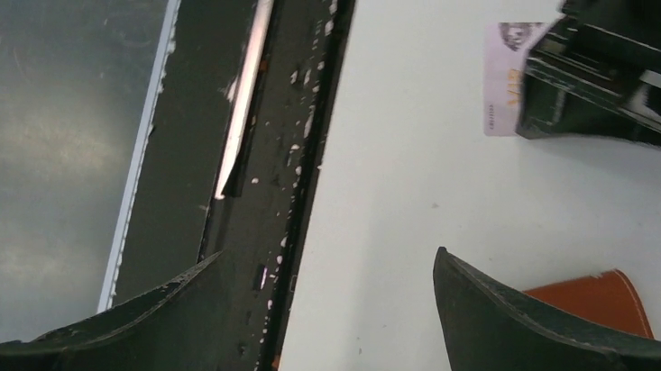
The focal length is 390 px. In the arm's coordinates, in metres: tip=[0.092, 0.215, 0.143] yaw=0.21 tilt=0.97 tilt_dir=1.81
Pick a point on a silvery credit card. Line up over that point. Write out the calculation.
Silvery credit card: at (509, 36)
Spot straight below the gripper: (342, 252)
Offset right in the picture ≈ 0.124 m
Offset up in the picture ≈ 0.160 m
Picture right, in the arm's axes = (cos(yaw), sin(yaw)) = (cos(0.21), sin(0.21)) = (0.978, 0.208)
Picture up, in the arm's axes = (-sin(yaw), cos(yaw)) = (-0.208, 0.978)
Move = offset right × picture right + offset up × picture up = 0.124 × (0.978, 0.208) + 0.160 × (-0.208, 0.978) = (0.088, 0.182) m
Goal = tip + move = (0.092, 0.215) + (0.088, 0.182) = (0.180, 0.397) m
Distance to move = √(0.088² + 0.182²) = 0.202 m
Lined up already (within 0.02 m)? 0.202 ≥ 0.02, so no
